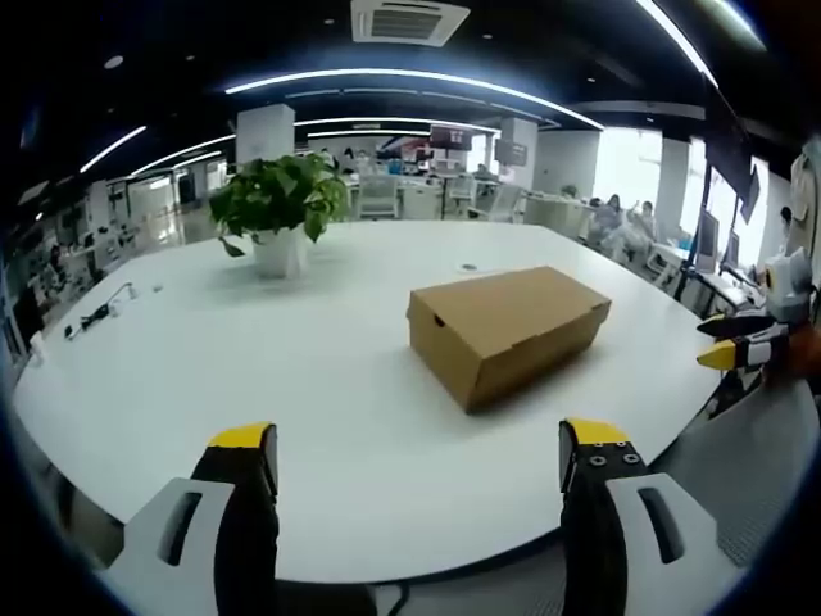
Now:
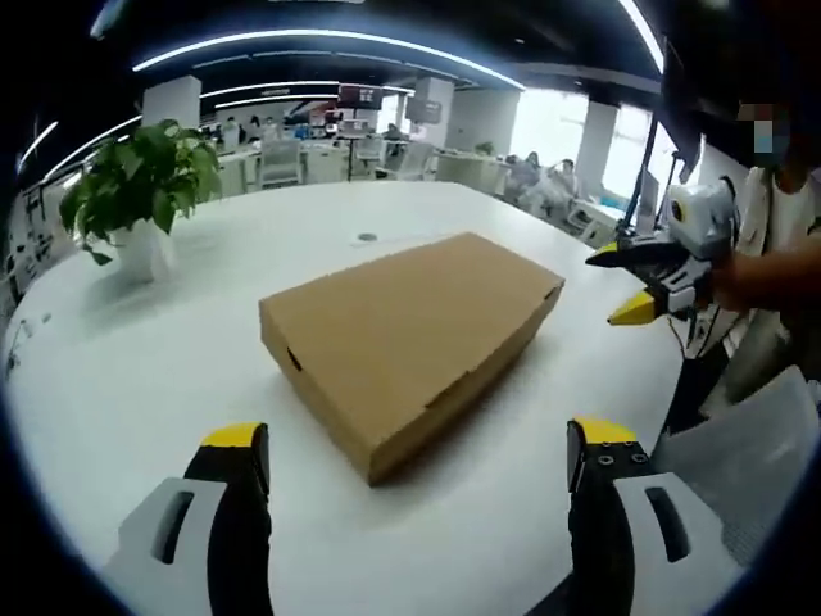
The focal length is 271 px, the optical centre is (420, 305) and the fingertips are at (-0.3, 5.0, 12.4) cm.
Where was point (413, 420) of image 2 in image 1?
[504, 351]
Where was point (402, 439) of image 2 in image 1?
[496, 370]
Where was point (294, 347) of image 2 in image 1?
[438, 314]
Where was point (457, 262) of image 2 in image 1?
[537, 284]
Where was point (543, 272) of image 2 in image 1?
[594, 294]
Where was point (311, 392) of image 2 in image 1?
[442, 342]
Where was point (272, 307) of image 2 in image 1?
[420, 295]
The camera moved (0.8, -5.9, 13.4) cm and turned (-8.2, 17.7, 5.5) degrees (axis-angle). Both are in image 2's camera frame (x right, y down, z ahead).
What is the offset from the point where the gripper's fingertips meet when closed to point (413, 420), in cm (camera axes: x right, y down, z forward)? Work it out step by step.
In image 1: (504, 351)
Lens distortion: small
Corrected for the turn = (504, 351) rotated by (8.2, -17.7, -5.5) degrees = (419, 306)
Shift in y = 306 - 420 = -114 px
Pixels from centre = 306 - 305 = 1 px
Depth = (focal length * move down - pixels from centre * move ahead) / shift = (271 * (-5.9) - 1 * 13.4) / (-114) = (-1598.9 - 13.4) / (-114) = -1612.3 / (-114) = 14.1 cm
Right of the camera ~ -0.4 cm
Down from the camera ~ 6.4 cm
From the fingertips = (right, down, depth) - fingertips = (-0.4, 6.4, 14.1) - (-0.3, 5.0, 12.4) = (-0.1, 1.4, 1.7) cm
Is that point where the fingertips would close? no
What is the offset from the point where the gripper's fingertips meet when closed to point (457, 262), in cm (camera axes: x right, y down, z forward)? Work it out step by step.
In image 1: (537, 284)
Lens distortion: too large to triangulate
Depth ~ 29.0 cm
Right of the camera = (x - centre x) * depth / focal length = (457 - 420) * 29.0 / 271 = 4.0 cm
Down from the camera = (y - centre y) * depth / focal length = (262 - 305) * 29.0 / 271 = -4.6 cm
From the fingertips = (right, down, depth) - fingertips = (4.0, -4.6, 29.0) - (-0.3, 5.0, 12.4) = (4.3, -9.6, 16.6) cm
Is that point where the fingertips would close? no
